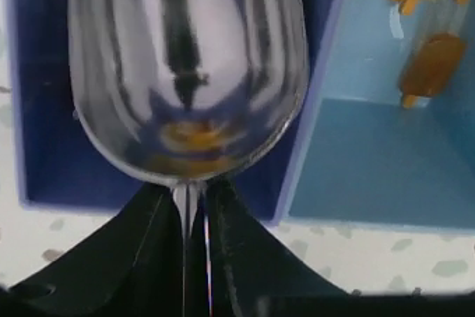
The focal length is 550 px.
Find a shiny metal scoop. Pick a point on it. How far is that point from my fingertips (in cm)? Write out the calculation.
Where the fingertips would meet: at (192, 177), depth: about 14.8 cm
Shiny metal scoop: at (187, 41), depth: about 12.1 cm
Forward = object depth - fingertip depth = 12.1 - 14.8 = -2.7 cm
Right of the fingertips: about 0.0 cm
Down from the fingertips: about -3.5 cm
Distance = sqrt(forward^2 + right^2 + down^2) = sqrt((-2.7)^2 + 0.0^2 + (-3.5)^2) = 4.4 cm
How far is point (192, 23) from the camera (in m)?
0.122
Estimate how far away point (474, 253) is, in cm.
27.9
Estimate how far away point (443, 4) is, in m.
0.198
